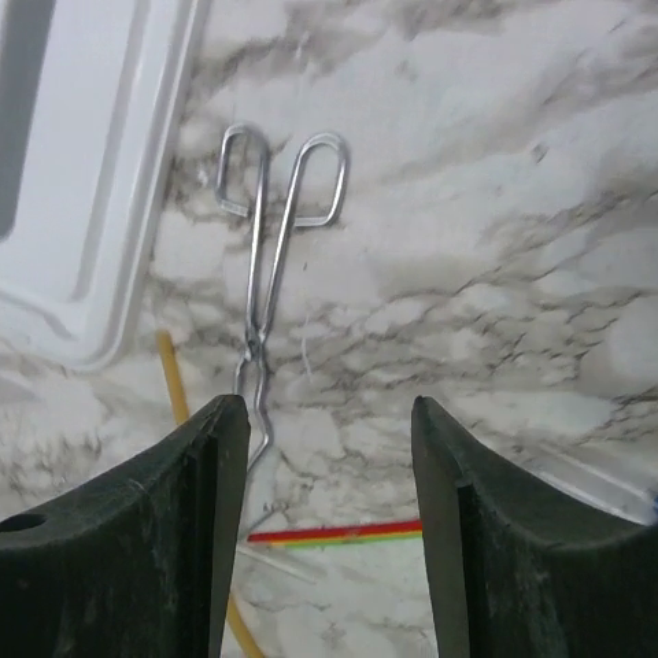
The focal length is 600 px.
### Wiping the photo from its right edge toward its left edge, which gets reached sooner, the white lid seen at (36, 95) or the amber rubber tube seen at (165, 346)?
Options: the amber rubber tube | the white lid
the amber rubber tube

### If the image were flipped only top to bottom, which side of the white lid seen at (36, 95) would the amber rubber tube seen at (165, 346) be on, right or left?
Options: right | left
right

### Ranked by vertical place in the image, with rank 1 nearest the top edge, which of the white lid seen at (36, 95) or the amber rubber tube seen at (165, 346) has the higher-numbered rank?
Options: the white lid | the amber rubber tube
the amber rubber tube

